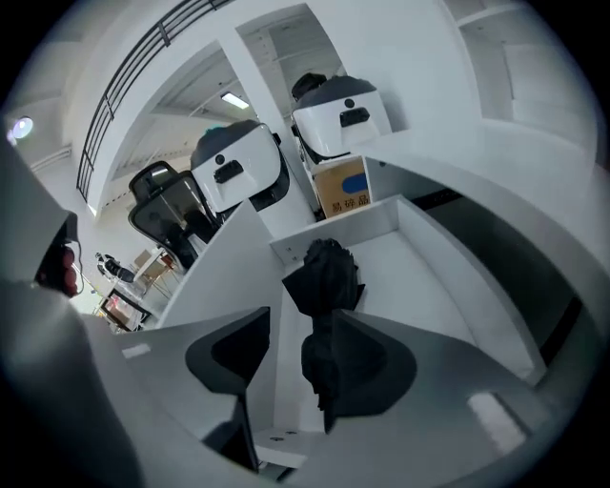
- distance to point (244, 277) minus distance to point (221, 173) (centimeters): -45.0
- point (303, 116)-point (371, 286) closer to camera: point (371, 286)
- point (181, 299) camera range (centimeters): 12.0
